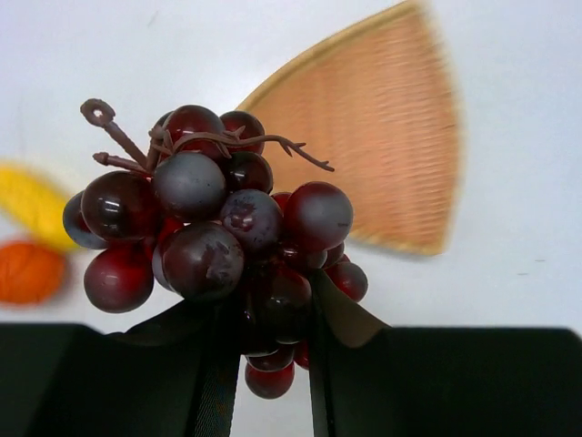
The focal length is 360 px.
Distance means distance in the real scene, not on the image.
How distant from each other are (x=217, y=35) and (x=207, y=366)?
37.5cm

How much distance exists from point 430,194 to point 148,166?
0.932ft

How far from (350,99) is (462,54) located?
126 millimetres

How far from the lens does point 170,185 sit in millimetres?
99

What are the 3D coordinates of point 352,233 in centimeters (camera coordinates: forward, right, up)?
(35.1, 6.0, -0.9)

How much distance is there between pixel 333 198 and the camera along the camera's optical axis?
109 mm

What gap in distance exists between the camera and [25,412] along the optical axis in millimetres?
31

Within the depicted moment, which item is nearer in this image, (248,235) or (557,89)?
(248,235)

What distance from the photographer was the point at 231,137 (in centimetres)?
12.0

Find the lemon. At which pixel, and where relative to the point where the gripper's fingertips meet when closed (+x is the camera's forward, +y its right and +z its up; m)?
(35, 206), offset (0.212, -0.257, 0.035)

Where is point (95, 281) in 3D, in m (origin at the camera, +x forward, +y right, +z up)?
(0.102, -0.057, -0.017)

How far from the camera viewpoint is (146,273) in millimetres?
108

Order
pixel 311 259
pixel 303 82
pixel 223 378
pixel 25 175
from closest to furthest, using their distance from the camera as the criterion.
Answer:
1. pixel 223 378
2. pixel 311 259
3. pixel 303 82
4. pixel 25 175

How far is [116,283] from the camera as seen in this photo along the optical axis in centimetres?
10.2

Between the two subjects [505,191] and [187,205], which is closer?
[187,205]

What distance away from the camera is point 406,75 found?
0.34 metres

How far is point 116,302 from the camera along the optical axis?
0.345 ft

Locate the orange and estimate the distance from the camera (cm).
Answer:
(28, 270), 34.7 cm

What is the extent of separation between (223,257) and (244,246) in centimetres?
1.2

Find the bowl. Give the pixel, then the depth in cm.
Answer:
(382, 137), 34.4 cm
